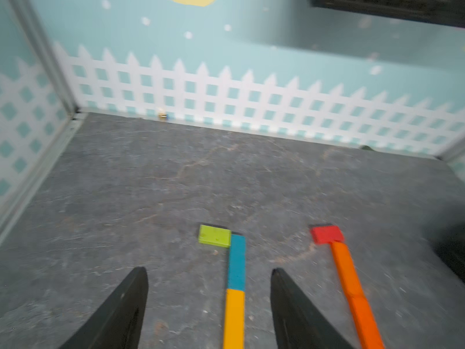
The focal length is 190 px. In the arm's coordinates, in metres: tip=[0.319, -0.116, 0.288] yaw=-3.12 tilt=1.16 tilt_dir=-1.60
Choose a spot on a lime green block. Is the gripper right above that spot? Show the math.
Lime green block: pixel (214, 236)
Where the gripper would land: (186, 321)
Offset right in the image ≈ 0.046 m
Offset up in the image ≈ 0.125 m
Image right, in the arm's axes = (cos(yaw), sin(yaw)) = (cos(-3.12), sin(-3.12)) = (-1.000, -0.022)
Image up, in the arm's axes = (-sin(yaw), cos(yaw)) = (0.022, -1.000)
Move = offset right × image right + offset up × image up = 0.046 × (-1.000, -0.022) + 0.125 × (0.022, -1.000) = (-0.043, -0.126) m
New position = tip + move = (0.319, -0.116) + (-0.043, -0.126) = (0.276, -0.242) m
Length of the move = √((-0.043)² + (-0.126)²) = 0.133 m
Lined up (within 0.02 m)? 0.133 ≥ 0.02, so no
